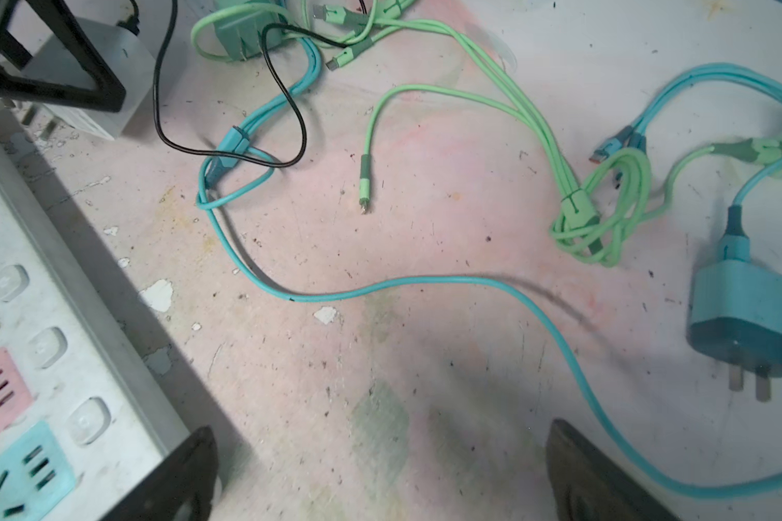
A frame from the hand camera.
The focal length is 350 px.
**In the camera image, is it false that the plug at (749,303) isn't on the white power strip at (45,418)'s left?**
no

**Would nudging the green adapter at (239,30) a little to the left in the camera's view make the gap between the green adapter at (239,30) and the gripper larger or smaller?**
larger

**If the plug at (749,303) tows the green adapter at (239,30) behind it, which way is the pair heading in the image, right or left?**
right

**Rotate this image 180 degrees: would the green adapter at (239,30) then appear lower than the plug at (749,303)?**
yes

